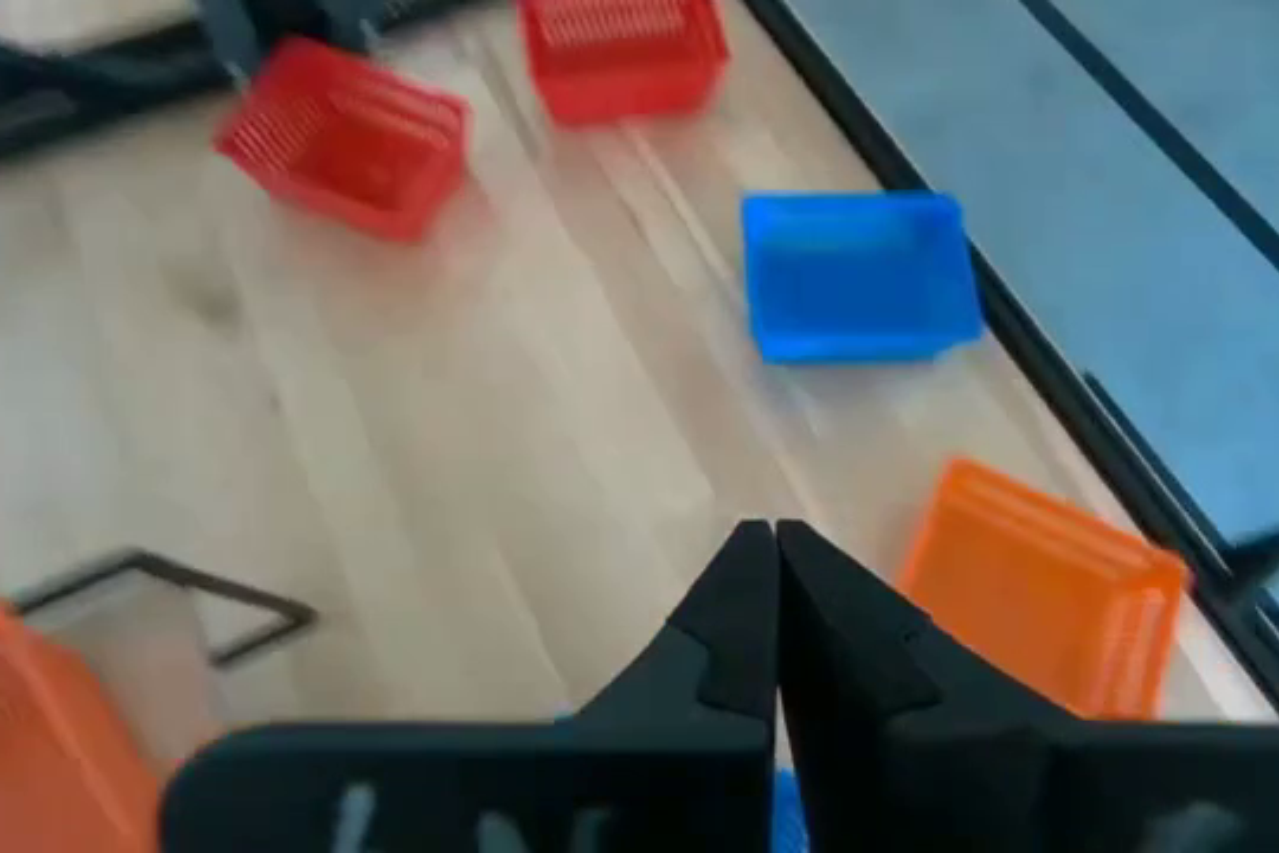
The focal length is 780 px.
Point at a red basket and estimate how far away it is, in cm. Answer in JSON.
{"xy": [342, 138], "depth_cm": 59.3}
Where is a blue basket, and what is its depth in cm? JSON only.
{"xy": [858, 259], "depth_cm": 57.5}
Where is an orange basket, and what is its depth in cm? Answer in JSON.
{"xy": [1052, 591], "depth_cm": 51.1}
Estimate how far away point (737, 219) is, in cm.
59.7
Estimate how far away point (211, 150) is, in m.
0.587
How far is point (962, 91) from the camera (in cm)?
167.1
